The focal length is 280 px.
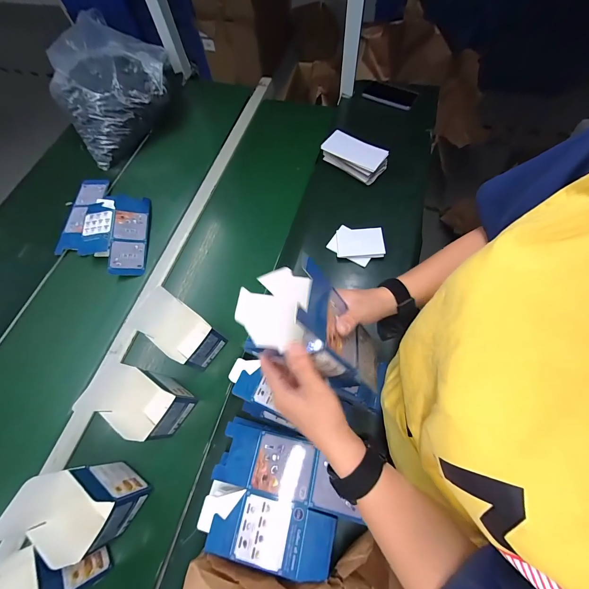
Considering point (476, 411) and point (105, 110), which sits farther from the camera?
point (105, 110)

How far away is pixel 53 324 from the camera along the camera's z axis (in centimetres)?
62.4

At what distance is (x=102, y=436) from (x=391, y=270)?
67.4 centimetres

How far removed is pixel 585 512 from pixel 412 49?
4.957 feet

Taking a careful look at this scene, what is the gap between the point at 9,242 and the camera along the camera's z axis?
2.365ft

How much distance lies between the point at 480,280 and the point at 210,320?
0.535 m

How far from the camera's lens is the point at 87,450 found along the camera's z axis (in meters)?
0.523

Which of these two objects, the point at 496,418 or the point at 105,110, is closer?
the point at 496,418

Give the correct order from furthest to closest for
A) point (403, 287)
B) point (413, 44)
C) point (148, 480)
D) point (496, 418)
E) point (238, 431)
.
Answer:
point (413, 44), point (148, 480), point (238, 431), point (403, 287), point (496, 418)

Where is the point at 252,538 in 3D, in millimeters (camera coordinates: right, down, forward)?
(-57, 331, 382)

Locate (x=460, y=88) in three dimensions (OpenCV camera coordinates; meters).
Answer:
(0.667, -0.828, 1.132)

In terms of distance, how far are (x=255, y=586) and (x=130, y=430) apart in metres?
0.274

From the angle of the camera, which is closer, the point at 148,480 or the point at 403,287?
the point at 403,287

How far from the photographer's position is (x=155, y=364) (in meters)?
0.584

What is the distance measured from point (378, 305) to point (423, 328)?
7.4 centimetres

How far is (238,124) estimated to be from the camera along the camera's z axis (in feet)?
2.886

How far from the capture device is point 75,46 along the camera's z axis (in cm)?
75.7

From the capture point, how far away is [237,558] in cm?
37.5

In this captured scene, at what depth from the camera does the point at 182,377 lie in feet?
1.923

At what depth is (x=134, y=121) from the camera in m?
0.777

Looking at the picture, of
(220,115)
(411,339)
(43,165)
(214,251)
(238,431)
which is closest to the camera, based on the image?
(411,339)

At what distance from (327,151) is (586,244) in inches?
25.16

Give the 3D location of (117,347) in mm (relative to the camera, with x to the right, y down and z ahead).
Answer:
(-378, 114, 601)
